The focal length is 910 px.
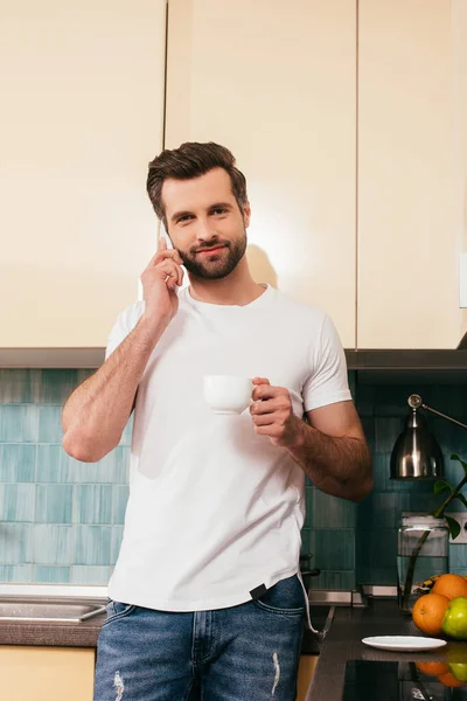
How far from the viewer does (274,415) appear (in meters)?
1.46

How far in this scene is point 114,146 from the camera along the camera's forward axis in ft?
6.81

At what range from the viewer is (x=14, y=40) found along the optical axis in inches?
84.2

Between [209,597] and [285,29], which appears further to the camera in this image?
[285,29]

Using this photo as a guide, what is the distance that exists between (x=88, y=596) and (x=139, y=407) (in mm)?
913

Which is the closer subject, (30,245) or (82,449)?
(82,449)

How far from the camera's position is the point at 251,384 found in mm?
1438

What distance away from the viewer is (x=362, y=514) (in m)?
2.37

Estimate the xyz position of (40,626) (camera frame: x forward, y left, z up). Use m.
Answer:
(1.77, 0.38, -0.54)

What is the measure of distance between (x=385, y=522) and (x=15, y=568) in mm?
976

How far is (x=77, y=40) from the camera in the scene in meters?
2.12

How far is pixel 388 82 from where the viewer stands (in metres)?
2.04

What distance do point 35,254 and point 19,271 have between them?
55mm

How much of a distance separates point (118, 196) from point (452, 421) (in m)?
0.96

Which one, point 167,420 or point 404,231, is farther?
point 404,231

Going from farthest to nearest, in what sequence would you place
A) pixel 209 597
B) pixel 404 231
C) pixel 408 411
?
pixel 408 411, pixel 404 231, pixel 209 597

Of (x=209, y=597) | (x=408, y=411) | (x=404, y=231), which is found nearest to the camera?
(x=209, y=597)

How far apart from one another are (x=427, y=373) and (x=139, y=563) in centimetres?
99

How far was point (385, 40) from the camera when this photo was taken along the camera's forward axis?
2055 millimetres

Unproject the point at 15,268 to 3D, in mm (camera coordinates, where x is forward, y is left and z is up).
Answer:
(2070, 495, 187)

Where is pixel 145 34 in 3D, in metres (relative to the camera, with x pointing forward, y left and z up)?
(2.10, 0.20, 0.73)

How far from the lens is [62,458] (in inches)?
95.5

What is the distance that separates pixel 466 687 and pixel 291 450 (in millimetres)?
507
